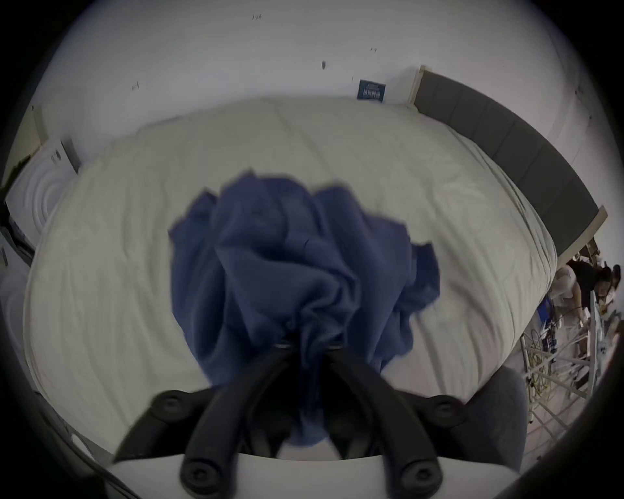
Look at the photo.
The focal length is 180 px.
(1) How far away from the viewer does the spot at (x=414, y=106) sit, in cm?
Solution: 82.5 cm
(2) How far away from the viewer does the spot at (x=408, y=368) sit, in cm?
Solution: 17.6 cm
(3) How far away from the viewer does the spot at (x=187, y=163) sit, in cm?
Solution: 33.3 cm
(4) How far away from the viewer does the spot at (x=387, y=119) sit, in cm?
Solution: 63.6 cm
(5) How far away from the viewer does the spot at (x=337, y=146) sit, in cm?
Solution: 40.8 cm
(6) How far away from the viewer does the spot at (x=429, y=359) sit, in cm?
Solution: 18.2 cm
